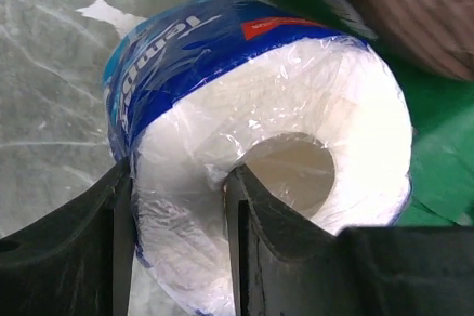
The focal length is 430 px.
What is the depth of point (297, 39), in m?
0.124
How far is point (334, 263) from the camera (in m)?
0.045
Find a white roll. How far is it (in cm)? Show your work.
Pixel: (313, 112)
Opposite edges: (139, 250), (399, 89)
Size in pixels = sqrt((399 - 139)**2 + (250 - 89)**2) = 306 px
Actual size ~ 9.9 cm
Depth = focal length * actual size / size in pixels = 430 * 9.9 / 306 = 13.9 cm
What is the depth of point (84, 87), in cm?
24.4
